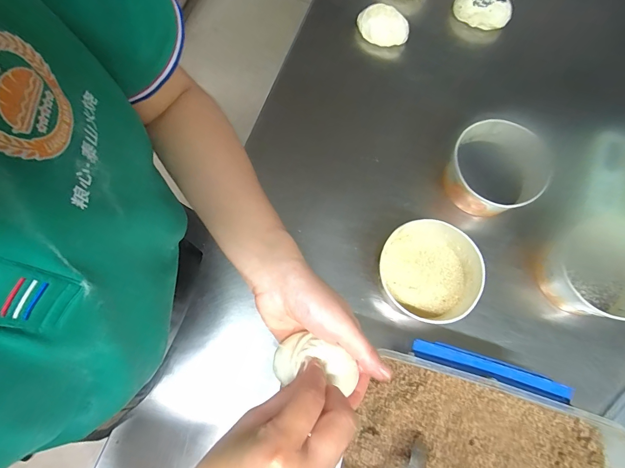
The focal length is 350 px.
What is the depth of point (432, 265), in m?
0.436
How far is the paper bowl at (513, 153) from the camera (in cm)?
51.0
